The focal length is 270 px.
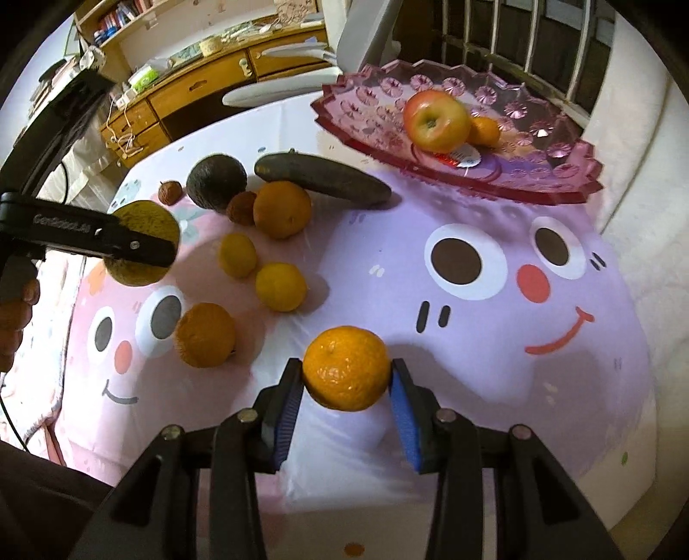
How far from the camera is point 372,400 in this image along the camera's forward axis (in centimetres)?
10.5

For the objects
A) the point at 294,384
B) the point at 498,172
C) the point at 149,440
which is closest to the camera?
the point at 294,384

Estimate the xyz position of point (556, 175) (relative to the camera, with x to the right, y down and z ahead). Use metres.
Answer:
(0.193, -0.111, 0.165)

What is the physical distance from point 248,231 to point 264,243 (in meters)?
0.024

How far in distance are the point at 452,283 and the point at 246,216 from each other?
0.172 metres

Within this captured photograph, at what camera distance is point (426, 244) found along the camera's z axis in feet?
0.627

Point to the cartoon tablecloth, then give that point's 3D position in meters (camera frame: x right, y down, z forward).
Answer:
(474, 336), at (0.085, 0.026, 0.158)

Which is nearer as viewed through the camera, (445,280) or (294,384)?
(294,384)

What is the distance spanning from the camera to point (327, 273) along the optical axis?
0.626 ft

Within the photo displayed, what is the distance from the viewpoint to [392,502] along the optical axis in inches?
4.78

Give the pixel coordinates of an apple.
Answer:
[436, 122]

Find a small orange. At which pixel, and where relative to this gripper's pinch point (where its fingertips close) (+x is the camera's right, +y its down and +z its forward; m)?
[485, 129], offset (0.145, -0.211, 0.078)

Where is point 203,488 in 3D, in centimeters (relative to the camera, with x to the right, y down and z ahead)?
(-10.2, 13.7, 13.1)

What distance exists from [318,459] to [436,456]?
0.336ft

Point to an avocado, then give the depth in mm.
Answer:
[216, 181], 199 mm

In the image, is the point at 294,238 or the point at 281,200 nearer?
the point at 281,200

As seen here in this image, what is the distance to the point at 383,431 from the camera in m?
0.142

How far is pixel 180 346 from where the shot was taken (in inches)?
5.65

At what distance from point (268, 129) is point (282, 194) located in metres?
0.207

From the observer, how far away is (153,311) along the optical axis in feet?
0.654

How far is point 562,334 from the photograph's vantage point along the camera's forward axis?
0.481 feet

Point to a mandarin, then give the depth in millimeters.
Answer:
(347, 368), 103 millimeters

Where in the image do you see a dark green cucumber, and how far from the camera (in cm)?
(323, 179), 18.0 cm
